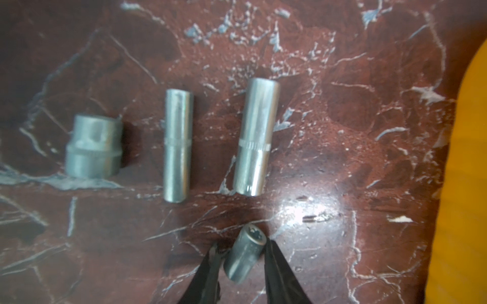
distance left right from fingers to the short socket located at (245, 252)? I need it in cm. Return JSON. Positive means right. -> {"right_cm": 0.1}
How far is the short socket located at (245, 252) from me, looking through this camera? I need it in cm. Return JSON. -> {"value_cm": 8.6}
